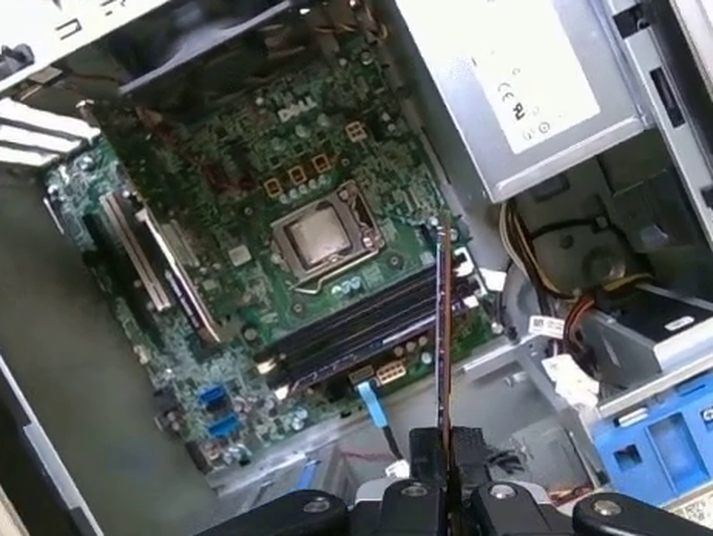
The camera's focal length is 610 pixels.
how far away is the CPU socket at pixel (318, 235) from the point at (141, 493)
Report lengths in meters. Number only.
0.194

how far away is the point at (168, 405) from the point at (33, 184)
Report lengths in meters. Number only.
0.177

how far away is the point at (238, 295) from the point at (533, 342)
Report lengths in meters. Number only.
0.208

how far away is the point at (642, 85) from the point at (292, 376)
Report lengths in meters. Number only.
0.283

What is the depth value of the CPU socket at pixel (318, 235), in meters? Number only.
0.420

